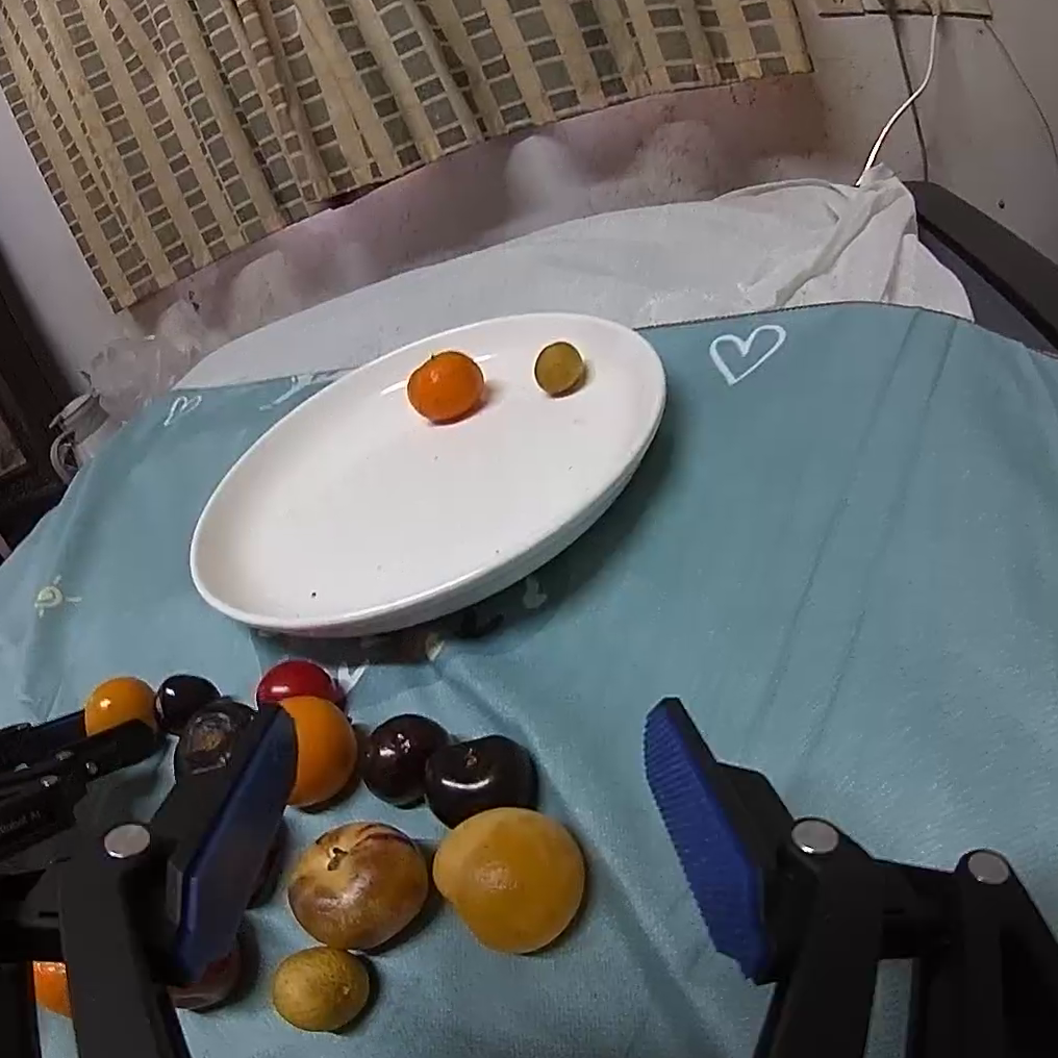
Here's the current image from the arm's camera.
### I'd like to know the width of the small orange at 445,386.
4.4cm

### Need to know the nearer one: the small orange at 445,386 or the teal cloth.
the teal cloth

